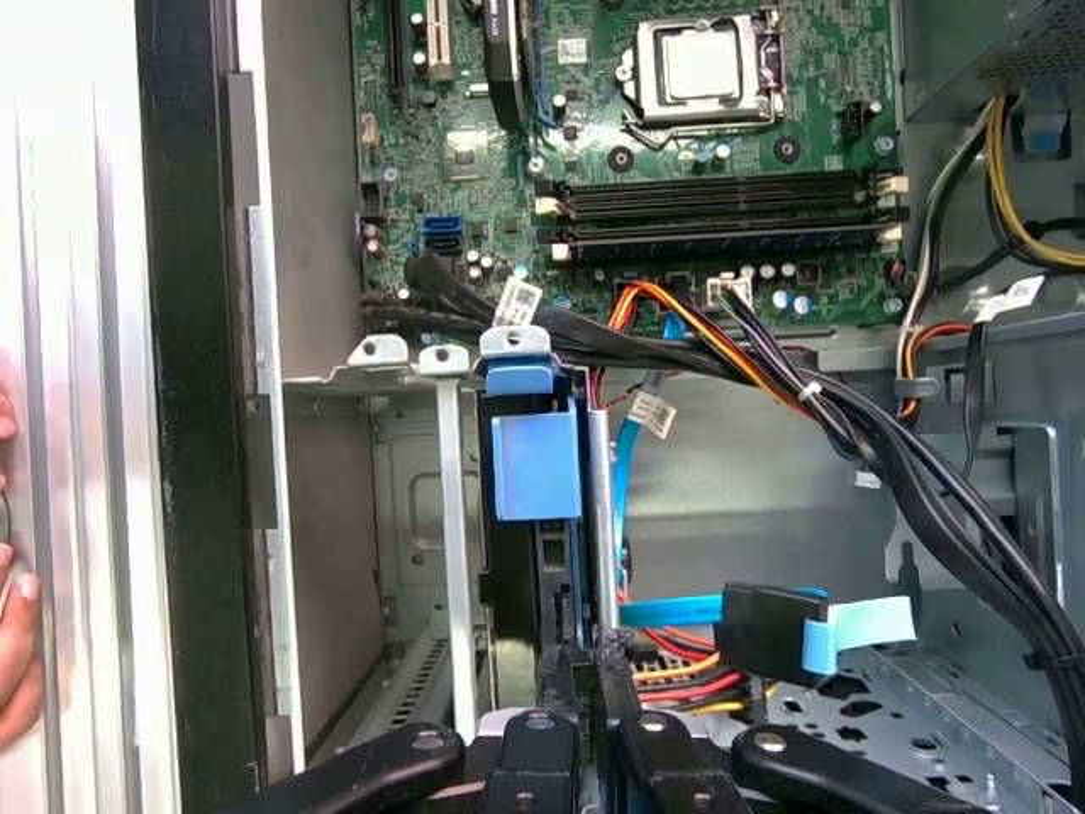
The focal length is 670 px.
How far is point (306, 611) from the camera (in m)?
0.21
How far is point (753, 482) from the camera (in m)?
0.32
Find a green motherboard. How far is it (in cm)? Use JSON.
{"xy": [434, 151], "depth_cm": 30.6}
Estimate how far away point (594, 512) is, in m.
0.17
